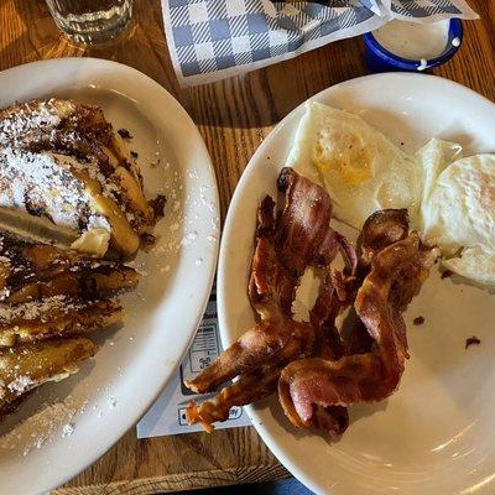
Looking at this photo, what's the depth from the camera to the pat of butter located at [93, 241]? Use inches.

22.4 inches

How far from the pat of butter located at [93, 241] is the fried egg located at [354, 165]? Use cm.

16.5 centimetres

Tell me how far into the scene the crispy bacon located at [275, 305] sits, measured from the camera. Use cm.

54.9 centimetres

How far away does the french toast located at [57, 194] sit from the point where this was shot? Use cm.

57.3 centimetres

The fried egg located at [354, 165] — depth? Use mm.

585 millimetres

